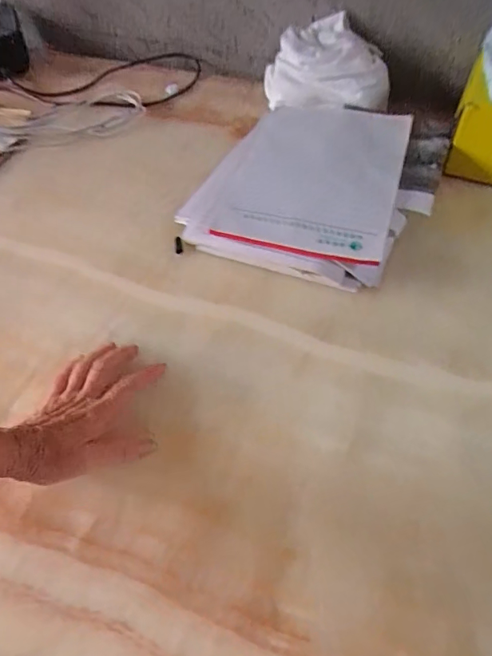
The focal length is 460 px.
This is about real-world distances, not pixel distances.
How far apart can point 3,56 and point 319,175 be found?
634mm

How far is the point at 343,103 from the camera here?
0.648m

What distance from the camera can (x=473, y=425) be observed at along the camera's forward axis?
410 millimetres

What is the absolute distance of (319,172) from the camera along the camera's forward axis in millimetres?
534

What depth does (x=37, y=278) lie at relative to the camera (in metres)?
0.519

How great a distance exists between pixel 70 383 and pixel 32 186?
351 millimetres

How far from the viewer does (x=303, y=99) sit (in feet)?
2.199

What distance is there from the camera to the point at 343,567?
13.60 inches

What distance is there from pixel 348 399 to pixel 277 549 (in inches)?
5.73

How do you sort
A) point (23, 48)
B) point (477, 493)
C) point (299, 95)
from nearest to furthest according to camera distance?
point (477, 493), point (299, 95), point (23, 48)

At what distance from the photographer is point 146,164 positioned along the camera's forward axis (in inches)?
25.45

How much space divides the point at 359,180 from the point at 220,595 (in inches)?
17.44

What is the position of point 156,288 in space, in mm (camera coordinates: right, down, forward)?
(-102, -45, 516)

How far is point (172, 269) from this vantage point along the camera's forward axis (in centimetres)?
53.2

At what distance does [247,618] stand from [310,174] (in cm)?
44.5

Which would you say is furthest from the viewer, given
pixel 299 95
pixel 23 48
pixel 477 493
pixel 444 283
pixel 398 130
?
pixel 23 48

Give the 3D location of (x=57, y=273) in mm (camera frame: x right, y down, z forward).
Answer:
(-215, -63, 522)

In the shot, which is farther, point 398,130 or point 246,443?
point 398,130

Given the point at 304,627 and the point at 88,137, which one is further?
the point at 88,137

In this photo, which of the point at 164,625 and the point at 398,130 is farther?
the point at 398,130

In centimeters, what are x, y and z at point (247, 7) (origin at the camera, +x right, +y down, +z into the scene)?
(0.2, -50.8, 72.2)

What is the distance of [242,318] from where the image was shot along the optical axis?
0.484 meters

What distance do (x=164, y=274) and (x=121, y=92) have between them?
402 mm
